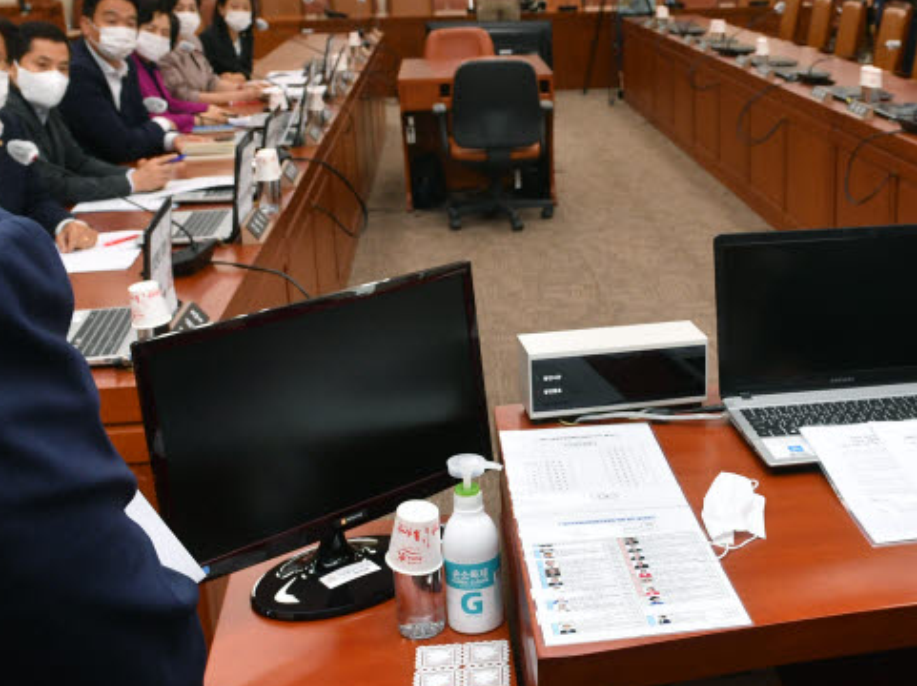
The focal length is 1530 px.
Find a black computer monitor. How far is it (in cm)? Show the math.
Location: (313, 431)
Edge pixels: (176, 534), (477, 309)
Span in pixels = sqrt((477 - 176)^2 + (534 - 309)^2) = 376 px
Physical span: about 46.9 cm
Depth = focal length * physical span / span in pixels = 1530 * 46.9 / 376 = 190.8 cm
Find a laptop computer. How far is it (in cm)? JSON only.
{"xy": [837, 332], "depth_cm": 215.8}
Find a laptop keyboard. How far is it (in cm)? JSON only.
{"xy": [864, 412], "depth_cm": 210.0}
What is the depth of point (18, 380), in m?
1.001
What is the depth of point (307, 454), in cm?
190.5
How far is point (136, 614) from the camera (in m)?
1.085
